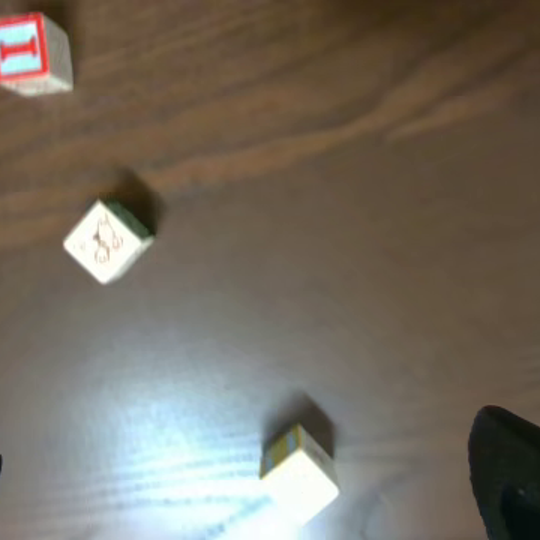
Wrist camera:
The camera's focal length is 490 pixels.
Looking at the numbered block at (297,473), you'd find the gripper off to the left in this shot.
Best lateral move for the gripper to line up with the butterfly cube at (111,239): left.
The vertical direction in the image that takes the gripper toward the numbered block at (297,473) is down.
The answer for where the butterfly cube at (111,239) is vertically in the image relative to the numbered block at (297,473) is up.
